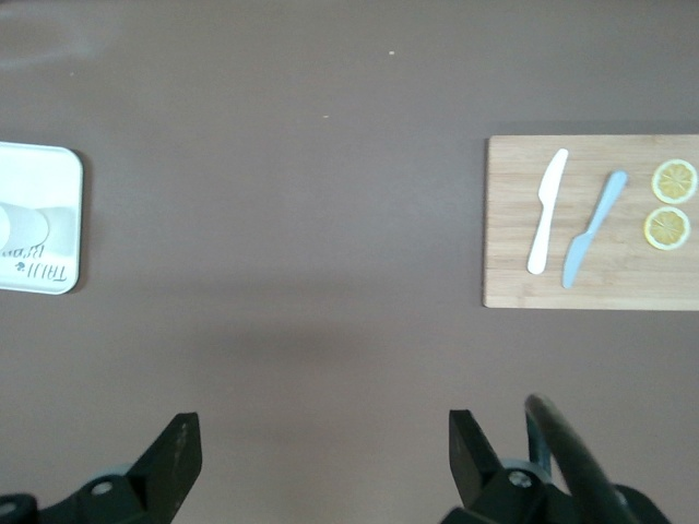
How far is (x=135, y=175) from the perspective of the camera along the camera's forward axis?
2.051 feet

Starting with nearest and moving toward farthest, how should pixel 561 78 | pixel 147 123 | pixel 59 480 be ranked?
pixel 561 78
pixel 147 123
pixel 59 480

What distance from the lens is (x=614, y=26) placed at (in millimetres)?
568

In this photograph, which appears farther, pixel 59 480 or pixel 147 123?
pixel 59 480

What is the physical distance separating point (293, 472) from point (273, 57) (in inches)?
24.18

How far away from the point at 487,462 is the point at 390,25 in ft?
2.00

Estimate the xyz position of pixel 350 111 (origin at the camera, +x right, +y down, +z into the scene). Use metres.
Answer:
(-0.003, -0.215, 0.598)

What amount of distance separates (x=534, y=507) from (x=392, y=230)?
521 mm

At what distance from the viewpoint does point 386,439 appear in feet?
2.06

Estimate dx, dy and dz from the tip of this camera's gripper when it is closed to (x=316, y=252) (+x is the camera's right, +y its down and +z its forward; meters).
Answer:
(-0.041, -0.076, 0.451)

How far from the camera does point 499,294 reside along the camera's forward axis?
0.59 m

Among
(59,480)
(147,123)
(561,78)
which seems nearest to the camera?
(561,78)

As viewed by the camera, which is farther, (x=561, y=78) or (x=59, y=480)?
(x=59, y=480)

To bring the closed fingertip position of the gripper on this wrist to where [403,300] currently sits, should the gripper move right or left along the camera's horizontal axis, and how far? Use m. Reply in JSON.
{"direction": "right", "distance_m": 0.085}

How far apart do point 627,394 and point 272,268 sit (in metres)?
0.54

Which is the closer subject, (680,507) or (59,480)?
(680,507)

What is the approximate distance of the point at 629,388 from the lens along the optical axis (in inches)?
23.55

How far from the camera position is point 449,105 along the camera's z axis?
58.9 centimetres

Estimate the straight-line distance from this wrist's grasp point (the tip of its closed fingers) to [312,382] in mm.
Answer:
481

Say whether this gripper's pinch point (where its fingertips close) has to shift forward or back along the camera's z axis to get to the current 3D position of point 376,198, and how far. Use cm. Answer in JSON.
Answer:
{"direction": "forward", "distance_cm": 44.0}

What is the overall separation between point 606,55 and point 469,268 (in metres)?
0.34

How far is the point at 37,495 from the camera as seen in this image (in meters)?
0.67

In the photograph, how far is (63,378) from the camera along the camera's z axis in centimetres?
65.4

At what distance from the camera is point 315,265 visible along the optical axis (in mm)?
616

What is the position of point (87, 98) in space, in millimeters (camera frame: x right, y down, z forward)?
(-393, -246, 622)

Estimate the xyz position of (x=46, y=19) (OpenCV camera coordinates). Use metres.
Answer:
(-0.450, -0.361, 0.619)

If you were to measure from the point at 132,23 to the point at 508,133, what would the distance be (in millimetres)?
564
